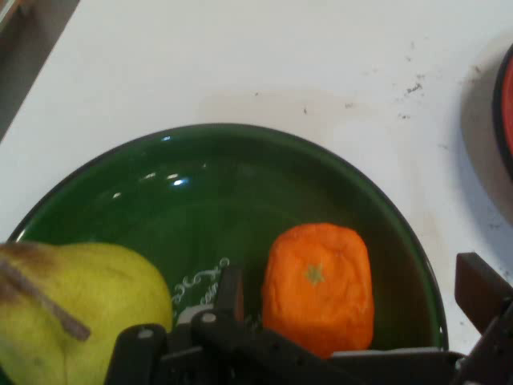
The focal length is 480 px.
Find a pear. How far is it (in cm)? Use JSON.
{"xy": [76, 310], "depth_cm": 18.3}
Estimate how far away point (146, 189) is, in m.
0.28
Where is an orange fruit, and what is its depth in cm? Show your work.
Pixel: (319, 286)
Endpoints: (262, 290), (372, 290)
Apparent size = 372 − 262 = 110 px
Real size ≈ 4.9 cm
Distance = focal length × real size / apparent size = 480 × 4.9 / 110 = 21.4 cm
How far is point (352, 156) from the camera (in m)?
0.31
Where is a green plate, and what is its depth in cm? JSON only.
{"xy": [216, 184], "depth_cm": 28.9}
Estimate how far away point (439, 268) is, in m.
0.27
